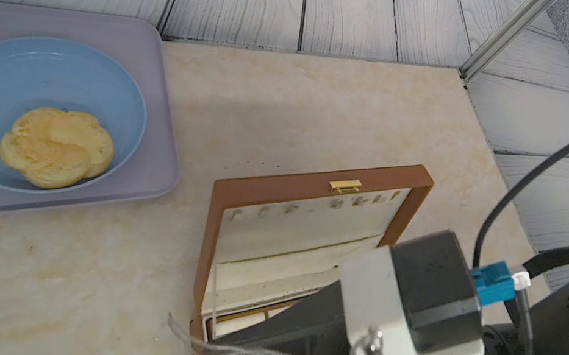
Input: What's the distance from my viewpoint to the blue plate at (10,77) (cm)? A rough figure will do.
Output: It's roughly 54 cm from the lens.
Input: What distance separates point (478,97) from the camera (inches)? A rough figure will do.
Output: About 33 in.
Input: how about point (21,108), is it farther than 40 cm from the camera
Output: yes
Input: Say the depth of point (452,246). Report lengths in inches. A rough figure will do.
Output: Approximately 6 in.
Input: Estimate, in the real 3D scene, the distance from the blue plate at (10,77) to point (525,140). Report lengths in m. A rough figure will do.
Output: I'd say 0.84 m.
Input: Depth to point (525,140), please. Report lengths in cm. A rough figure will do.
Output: It's 76 cm away.
